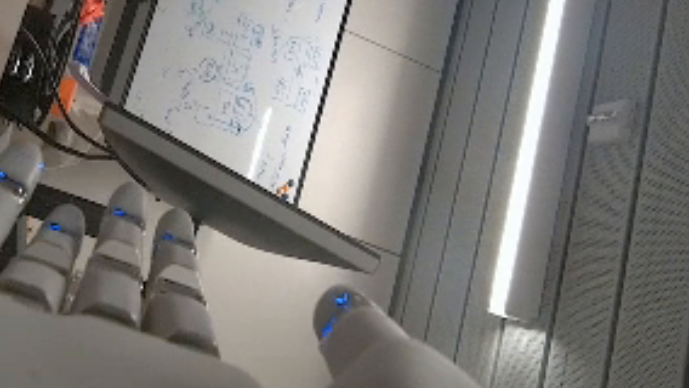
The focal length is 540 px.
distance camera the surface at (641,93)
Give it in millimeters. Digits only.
1837

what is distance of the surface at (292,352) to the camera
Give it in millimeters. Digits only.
2360

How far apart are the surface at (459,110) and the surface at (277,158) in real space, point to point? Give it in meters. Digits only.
0.862

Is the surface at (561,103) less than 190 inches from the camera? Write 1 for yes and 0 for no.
1

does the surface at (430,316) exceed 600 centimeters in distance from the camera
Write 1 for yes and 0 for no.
0

